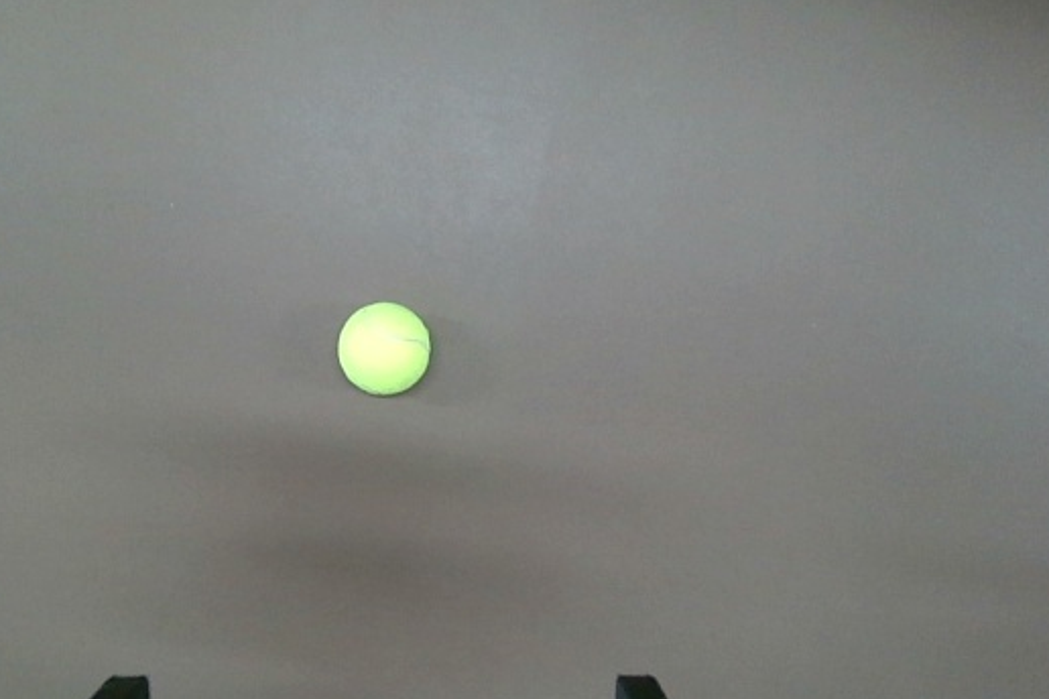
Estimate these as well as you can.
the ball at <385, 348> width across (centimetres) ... 6.6
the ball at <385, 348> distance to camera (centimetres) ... 54.6
